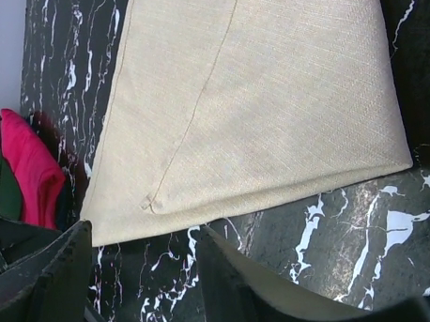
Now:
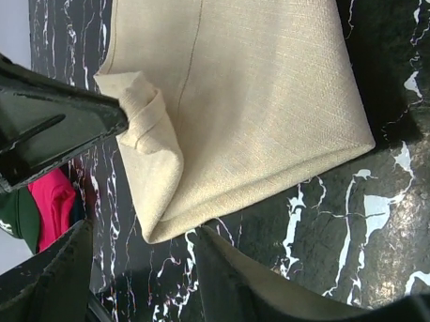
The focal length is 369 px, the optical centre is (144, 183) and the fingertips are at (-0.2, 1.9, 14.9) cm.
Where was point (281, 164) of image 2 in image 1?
[311, 173]
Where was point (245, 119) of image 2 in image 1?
[272, 126]
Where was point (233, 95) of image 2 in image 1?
[260, 101]
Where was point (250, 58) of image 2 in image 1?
[282, 66]
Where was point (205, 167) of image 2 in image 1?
[222, 168]
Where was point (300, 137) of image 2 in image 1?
[337, 149]
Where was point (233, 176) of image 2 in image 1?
[254, 180]
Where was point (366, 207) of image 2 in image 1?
[388, 222]
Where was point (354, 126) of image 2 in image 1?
[396, 145]
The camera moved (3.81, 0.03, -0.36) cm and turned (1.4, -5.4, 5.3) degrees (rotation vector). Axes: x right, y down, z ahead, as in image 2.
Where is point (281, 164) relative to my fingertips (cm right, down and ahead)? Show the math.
Same point in image 1: (311, 173)
Lens distortion: small
With the camera's turn undone = (311, 173) rotated by (-1.4, 5.4, -5.3) degrees = (353, 164)
Disparity in x = 353 − 281 = 72 px
Pixels from centre = 353 − 144 = 209 px
Depth = (focal length × move right − pixels from centre × move ahead) ÷ disparity = (369 × 3.81 − 209 × (-0.36)) ÷ 72 = (1405.89 − (-75.24)) ÷ 72 = 1481.13 ÷ 72 = 20.6 cm
Right of the camera = (x − centre x) × depth ÷ focal length = (281 − 144) × 20.6 ÷ 369 = 7.6 cm
Down from the camera = (y − centre y) × depth ÷ focal length = (164 − 183) × 20.6 ÷ 369 = -1.1 cm
Offset = (right, down, depth) − fingertips = (7.6, -1.1, 20.6) − (-0.2, 1.9, 14.9) = (7.8, -3.0, 5.7) cm
If I closed now, would that point be between the fingertips? no
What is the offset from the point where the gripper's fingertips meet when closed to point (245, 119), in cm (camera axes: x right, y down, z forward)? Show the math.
Same point in image 1: (272, 126)
Lens distortion: small
With the camera's turn undone = (272, 126) rotated by (-1.4, 5.4, -5.3) degrees = (306, 120)
Disparity in x = 306 − 245 = 61 px
Pixels from centre = 306 − 144 = 162 px
Depth = (focal length × move right − pixels from centre × move ahead) ÷ disparity = (369 × 3.81 − 162 × (-0.36)) ÷ 61 = (1405.89 − (-58.32)) ÷ 61 = 1464.21 ÷ 61 = 24.0 cm
Right of the camera = (x − centre x) × depth ÷ focal length = (245 − 144) × 24.0 ÷ 369 = 6.6 cm
Down from the camera = (y − centre y) × depth ÷ focal length = (119 − 183) × 24.0 ÷ 369 = -4.2 cm
Offset = (right, down, depth) − fingertips = (6.6, -4.2, 24.0) − (-0.2, 1.9, 14.9) = (6.8, -6.1, 9.1) cm
If I closed now, would that point be between the fingertips? no
